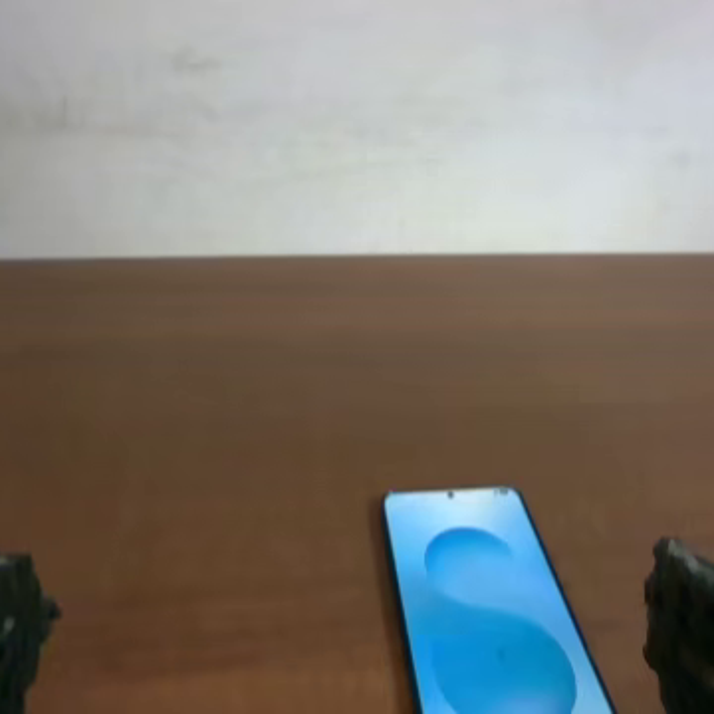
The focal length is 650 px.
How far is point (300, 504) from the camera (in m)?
0.340
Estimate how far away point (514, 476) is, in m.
0.365
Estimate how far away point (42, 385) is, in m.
0.423
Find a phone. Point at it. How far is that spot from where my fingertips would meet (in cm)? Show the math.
Where the fingertips would meet: at (344, 586), depth ≈ 9.5 cm
Phone: at (496, 647), depth ≈ 27.0 cm
Forward = object depth − fingertip depth = 27.0 − 9.5 = 17.5 cm
Right of the fingertips ≈ 6.2 cm
Down from the fingertips ≈ 8.8 cm
Distance = √(forward² + right² + down²) = √(17.5² + 6.2² + 8.8²) = 20.5 cm
